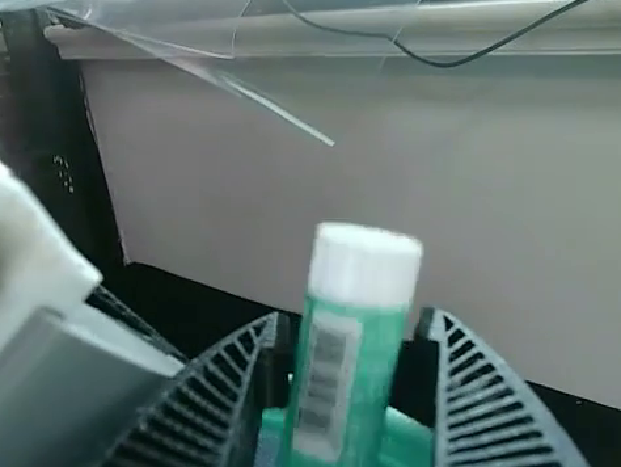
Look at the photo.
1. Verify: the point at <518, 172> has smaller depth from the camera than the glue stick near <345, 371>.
No.
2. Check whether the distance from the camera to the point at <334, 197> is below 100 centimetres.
Yes.
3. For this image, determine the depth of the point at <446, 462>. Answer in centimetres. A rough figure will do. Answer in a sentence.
The distance from the camera to the point at <446, 462> is 9 centimetres.
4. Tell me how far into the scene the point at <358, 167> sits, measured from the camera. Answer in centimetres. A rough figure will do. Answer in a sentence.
From the viewpoint of this photo, the point at <358, 167> is 48 centimetres away.
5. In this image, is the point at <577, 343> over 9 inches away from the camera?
Yes.
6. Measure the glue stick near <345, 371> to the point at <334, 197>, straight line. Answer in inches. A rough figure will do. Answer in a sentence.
The Euclidean distance from the glue stick near <345, 371> to the point at <334, 197> measures 16 inches.
